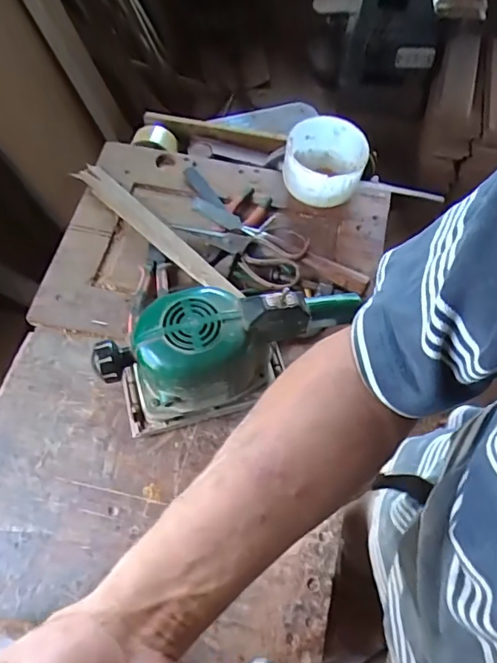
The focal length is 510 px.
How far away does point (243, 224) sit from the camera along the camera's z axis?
2.532ft

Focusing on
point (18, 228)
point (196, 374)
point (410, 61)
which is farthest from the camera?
point (410, 61)

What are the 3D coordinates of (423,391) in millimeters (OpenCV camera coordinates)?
(107, 37, 309)

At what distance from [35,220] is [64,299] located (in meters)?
0.661

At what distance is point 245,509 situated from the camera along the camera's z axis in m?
0.299

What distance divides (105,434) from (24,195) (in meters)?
0.801

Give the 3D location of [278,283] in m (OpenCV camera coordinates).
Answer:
(0.044, -0.070, 0.738)

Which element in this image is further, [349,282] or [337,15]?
[337,15]

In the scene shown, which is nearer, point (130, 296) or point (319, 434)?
point (319, 434)

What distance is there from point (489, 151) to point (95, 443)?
1.464m

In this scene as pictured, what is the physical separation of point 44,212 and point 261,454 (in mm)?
1137

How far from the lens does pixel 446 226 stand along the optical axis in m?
0.342

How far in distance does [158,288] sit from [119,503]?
0.961 feet

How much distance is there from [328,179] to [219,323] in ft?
1.080

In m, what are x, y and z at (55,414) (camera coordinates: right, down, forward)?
(-0.254, 0.110, 0.665)

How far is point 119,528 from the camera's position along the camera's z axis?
0.606 meters

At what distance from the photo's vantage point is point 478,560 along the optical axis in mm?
276

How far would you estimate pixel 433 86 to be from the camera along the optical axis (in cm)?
169.8

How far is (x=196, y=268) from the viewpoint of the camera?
742 mm

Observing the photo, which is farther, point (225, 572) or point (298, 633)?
point (298, 633)

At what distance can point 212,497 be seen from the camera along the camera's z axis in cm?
30.4

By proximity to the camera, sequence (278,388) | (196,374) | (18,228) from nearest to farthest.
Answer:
(278,388), (196,374), (18,228)

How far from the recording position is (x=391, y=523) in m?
0.519
